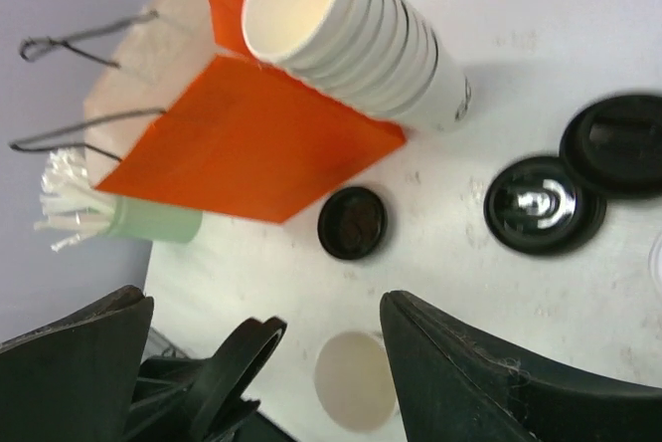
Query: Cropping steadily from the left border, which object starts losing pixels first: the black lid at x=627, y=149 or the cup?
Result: the cup
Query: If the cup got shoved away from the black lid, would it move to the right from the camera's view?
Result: no
